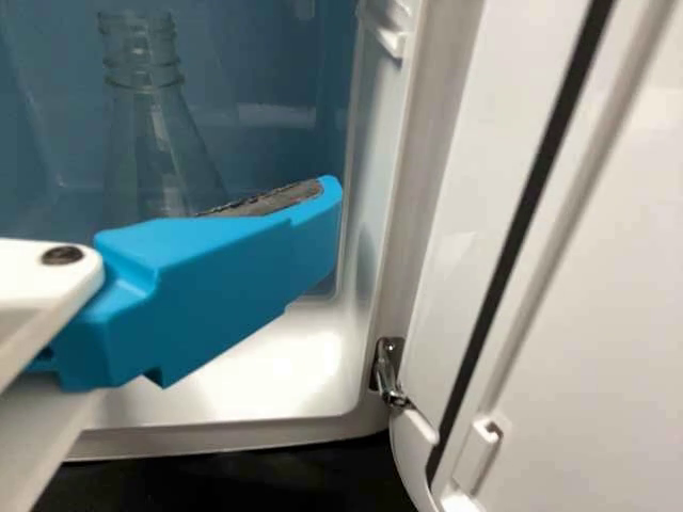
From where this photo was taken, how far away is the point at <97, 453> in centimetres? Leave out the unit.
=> 21.5
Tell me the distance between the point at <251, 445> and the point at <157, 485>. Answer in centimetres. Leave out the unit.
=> 4.6
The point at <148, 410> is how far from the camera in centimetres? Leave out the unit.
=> 21.6
